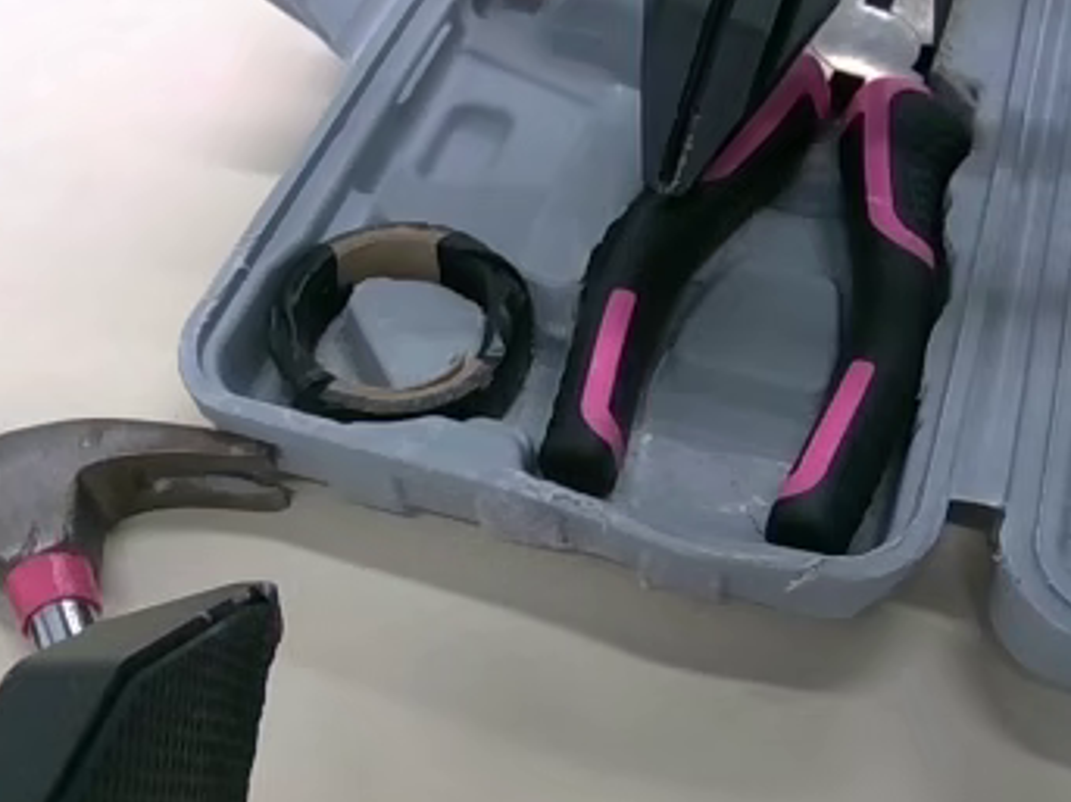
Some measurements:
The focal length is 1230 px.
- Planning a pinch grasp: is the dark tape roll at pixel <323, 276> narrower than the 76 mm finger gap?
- yes
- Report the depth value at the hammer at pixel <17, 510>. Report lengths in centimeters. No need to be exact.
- 18 cm, roughly.
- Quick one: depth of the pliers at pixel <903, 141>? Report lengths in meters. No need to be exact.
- Estimated at 0.22 m.
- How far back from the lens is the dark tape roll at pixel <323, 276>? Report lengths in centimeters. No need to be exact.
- Around 21 cm.
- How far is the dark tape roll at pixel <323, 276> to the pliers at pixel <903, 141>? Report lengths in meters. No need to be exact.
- About 0.10 m.
